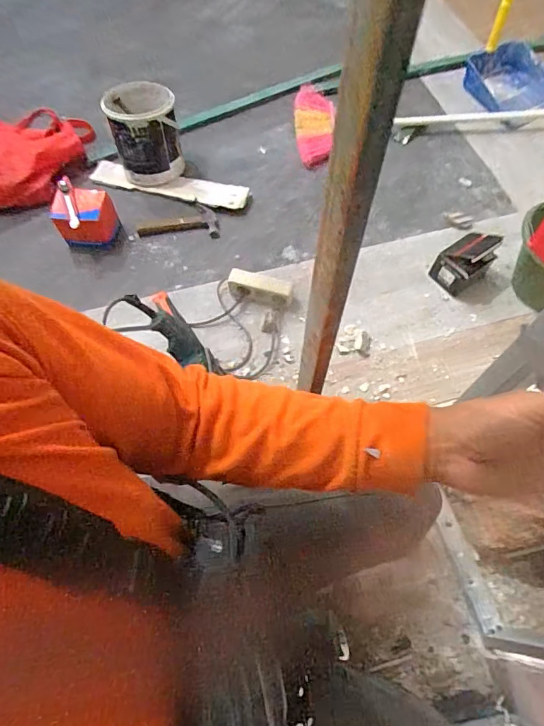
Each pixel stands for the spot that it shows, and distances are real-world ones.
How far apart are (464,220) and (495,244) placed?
9.37 inches

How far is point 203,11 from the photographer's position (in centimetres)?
212.3

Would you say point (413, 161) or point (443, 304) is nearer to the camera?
point (443, 304)

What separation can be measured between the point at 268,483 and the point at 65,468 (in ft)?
0.64

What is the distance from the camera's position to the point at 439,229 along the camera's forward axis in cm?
120.8

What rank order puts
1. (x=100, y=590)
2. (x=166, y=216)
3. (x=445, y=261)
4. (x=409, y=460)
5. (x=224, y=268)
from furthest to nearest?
(x=166, y=216) > (x=224, y=268) > (x=445, y=261) > (x=409, y=460) > (x=100, y=590)

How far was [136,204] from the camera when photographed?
4.227 ft

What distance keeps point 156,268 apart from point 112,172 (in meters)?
0.36

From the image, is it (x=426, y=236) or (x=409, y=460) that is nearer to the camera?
(x=409, y=460)

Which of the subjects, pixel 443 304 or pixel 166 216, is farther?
pixel 166 216

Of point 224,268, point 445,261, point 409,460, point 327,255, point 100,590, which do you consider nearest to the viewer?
point 100,590

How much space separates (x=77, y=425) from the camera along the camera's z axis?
263 mm

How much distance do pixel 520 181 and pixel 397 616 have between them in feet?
4.45

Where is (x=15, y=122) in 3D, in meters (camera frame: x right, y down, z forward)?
(-0.838, -0.786, 1.443)

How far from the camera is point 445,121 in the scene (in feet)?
4.49

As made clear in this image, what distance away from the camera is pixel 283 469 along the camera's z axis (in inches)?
14.94

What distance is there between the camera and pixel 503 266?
117.2cm

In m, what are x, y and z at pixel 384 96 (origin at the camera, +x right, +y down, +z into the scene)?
(0.050, -0.118, 0.196)

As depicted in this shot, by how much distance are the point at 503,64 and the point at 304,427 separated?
173.1 cm

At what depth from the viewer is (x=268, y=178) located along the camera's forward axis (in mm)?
1325

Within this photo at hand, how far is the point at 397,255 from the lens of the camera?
3.875ft

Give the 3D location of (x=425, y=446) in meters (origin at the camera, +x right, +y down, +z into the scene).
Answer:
(0.118, 0.064, 0.340)

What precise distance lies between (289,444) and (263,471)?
0.122ft
